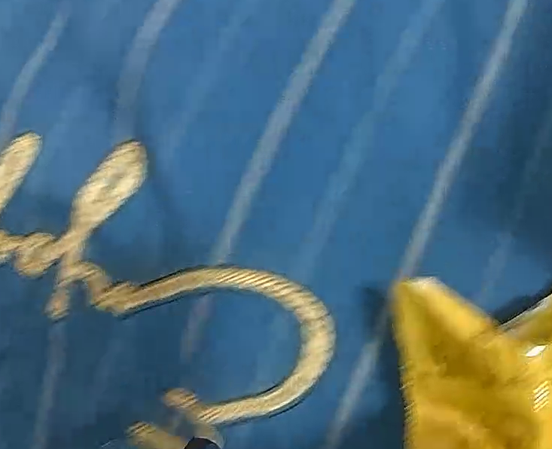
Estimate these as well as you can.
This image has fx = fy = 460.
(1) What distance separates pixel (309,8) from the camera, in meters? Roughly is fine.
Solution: Around 0.20 meters.
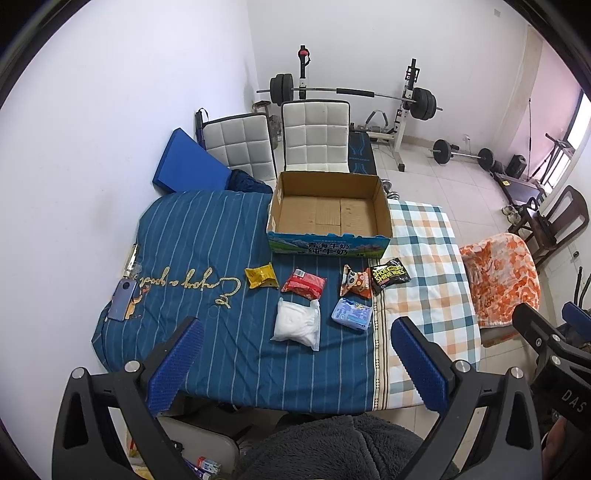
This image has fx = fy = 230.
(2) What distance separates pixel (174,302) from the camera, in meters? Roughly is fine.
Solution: Around 0.60 meters.
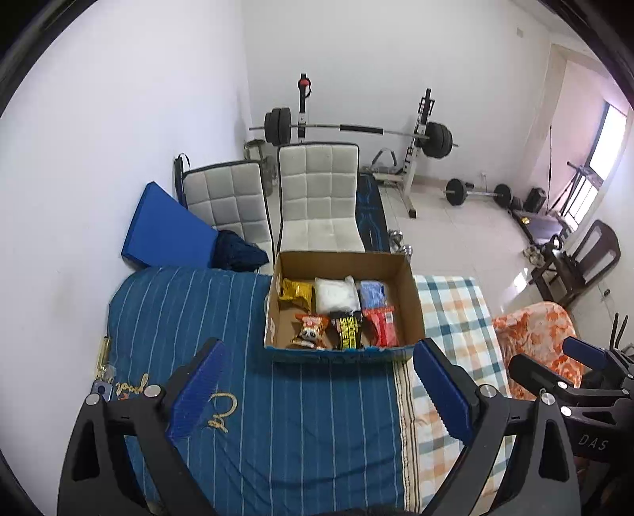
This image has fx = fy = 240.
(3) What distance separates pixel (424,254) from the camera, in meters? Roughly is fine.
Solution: Around 1.75 meters.
